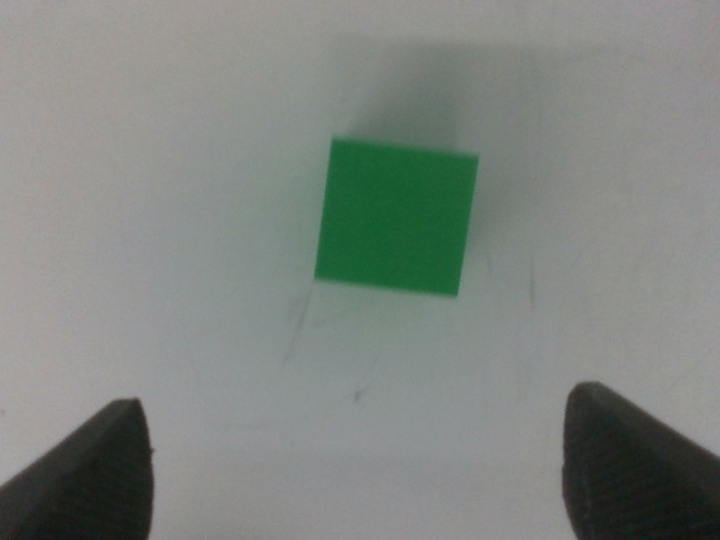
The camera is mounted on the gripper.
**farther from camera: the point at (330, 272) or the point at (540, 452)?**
The point at (540, 452)

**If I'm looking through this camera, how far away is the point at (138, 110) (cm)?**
26.8cm

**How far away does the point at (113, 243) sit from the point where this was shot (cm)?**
27.4cm

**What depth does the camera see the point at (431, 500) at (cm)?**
28.8cm

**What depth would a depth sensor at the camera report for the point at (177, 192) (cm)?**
27.3cm

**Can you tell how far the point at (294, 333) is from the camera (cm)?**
28.0cm

